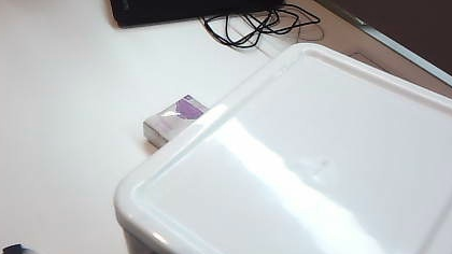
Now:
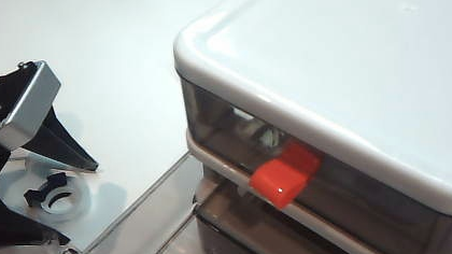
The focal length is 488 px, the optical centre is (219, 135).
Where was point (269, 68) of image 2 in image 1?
[197, 226]
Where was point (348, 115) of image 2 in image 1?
out of view
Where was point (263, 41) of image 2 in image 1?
[194, 194]
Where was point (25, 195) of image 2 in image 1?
out of view
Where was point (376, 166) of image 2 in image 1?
out of view
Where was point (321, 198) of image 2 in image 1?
out of view
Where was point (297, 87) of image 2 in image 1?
[219, 249]
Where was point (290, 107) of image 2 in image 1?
out of view
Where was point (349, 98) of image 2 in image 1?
out of view
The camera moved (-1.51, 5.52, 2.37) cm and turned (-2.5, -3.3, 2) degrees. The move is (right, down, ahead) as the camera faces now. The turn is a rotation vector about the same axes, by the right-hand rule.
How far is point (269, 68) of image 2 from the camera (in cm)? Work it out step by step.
Match in image 1: (197, 226)
Lens distortion: small
With the camera's turn undone = (197, 226) rotated by (2.5, 3.3, -2) degrees = (228, 204)
Parallax in y = 204 - 68 = 136 px
Pixels from centre = 204 - 135 = 69 px
Depth = (focal length × move down - pixels from centre × move ahead) / parallax = (488 × 5.52 - 69 × 2.37) / 136 = (2693.76 - 163.53) / 136 = 2530.23 / 136 = 18.6 cm
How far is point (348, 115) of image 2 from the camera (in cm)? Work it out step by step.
Match in image 1: out of view, so can't triangulate
Estimated depth ≈ 16.7 cm
